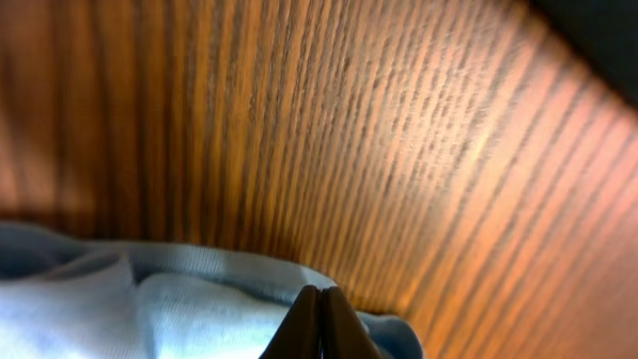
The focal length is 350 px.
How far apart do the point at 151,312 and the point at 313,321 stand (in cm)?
5.4

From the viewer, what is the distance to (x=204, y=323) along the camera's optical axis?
10.3 centimetres

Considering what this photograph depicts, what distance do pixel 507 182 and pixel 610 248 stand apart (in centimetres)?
6.8

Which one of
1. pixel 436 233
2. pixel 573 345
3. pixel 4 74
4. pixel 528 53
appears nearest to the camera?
pixel 4 74

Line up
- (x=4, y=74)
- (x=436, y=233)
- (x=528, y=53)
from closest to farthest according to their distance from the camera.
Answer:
(x=4, y=74), (x=528, y=53), (x=436, y=233)

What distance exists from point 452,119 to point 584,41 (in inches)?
1.51

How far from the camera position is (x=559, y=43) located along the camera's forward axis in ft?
0.29

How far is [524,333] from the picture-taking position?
0.15m

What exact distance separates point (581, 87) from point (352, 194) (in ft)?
0.23

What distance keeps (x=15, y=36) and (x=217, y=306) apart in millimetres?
79

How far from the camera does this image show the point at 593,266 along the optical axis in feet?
0.46

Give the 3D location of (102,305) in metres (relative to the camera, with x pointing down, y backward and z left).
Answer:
(0.034, -0.092, 0.058)

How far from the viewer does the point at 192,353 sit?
108mm

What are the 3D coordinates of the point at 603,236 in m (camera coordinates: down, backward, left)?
(0.022, -0.131, -0.109)

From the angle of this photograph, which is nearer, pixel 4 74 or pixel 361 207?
pixel 4 74

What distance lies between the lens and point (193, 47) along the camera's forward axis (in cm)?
7.3

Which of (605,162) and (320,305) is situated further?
(605,162)

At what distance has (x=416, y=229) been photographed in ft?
0.36

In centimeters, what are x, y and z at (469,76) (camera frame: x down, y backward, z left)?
(-2.6, -8.8, -3.9)

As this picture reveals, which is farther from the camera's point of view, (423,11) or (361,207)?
(361,207)

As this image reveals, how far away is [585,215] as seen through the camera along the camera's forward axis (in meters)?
0.12

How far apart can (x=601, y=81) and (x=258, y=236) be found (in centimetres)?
10.7

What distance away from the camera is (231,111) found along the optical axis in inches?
3.17
